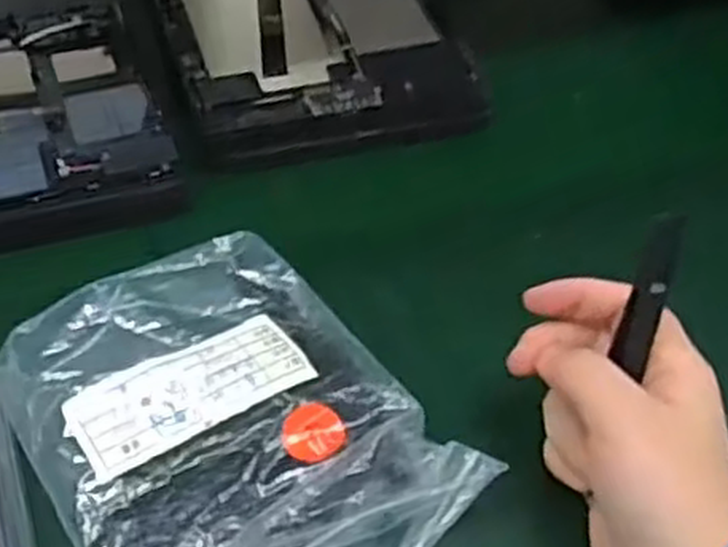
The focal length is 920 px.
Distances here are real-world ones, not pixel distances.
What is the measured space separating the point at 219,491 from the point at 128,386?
5.5cm

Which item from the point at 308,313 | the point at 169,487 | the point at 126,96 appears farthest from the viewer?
the point at 126,96

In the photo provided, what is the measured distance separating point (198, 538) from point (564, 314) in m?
0.158

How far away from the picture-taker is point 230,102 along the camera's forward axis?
471 mm

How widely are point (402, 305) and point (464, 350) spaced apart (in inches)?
1.40

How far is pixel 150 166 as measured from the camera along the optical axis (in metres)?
0.439

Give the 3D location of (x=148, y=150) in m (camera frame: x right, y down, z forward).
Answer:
(-0.105, -0.058, 0.444)

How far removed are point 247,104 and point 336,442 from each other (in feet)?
0.632

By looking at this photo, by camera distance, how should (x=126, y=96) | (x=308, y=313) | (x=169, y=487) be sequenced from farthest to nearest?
(x=126, y=96)
(x=308, y=313)
(x=169, y=487)

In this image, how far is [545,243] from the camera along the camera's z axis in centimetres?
45.3

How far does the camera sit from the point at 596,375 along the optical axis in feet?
1.058

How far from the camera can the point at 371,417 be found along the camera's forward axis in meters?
0.372

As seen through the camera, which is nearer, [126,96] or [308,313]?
[308,313]

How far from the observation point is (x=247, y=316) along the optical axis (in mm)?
394

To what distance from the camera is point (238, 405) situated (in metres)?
0.356

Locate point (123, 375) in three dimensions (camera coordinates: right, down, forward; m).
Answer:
(-0.095, 0.040, 0.351)

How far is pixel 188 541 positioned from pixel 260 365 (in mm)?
77

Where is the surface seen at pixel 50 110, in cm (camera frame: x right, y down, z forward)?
(-15.9, -8.1, 45.8)

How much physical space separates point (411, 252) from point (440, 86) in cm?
9.9

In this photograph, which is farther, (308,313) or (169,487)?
(308,313)

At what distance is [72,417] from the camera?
340 mm

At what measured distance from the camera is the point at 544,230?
45.7 cm
